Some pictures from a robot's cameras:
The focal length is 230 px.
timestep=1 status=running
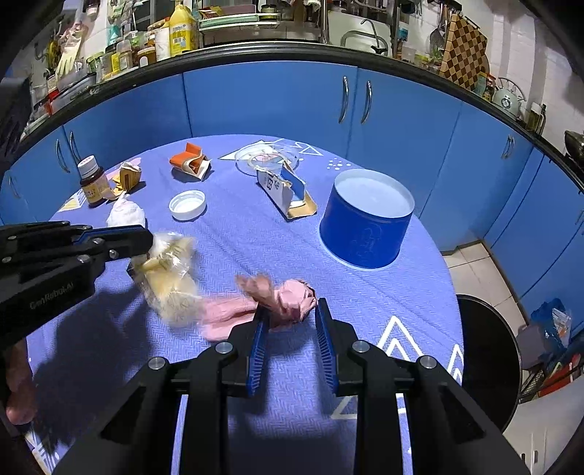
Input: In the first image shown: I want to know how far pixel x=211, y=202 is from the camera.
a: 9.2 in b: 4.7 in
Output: a
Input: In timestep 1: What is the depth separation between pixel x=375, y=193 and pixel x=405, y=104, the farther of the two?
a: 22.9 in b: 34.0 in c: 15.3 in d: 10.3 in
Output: d
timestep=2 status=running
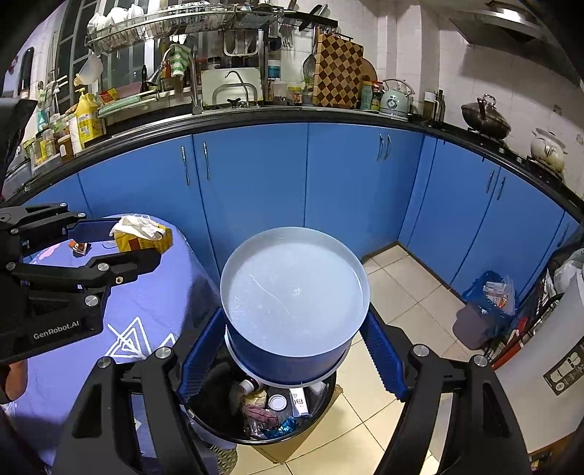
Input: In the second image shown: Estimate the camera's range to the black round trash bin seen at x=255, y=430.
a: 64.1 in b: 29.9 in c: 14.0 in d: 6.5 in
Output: c
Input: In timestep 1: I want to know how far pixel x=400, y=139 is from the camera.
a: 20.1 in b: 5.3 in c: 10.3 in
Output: a
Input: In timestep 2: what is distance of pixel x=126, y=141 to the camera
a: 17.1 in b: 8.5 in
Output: a
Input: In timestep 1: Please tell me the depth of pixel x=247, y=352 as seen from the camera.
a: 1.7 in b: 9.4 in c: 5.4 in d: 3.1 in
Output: d
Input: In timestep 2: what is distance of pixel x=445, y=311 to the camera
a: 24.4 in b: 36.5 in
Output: b
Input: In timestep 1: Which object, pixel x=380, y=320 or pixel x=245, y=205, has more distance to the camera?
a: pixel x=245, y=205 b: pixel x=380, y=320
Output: a
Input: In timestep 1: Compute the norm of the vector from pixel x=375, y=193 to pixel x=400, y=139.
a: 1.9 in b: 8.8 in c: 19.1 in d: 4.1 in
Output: c
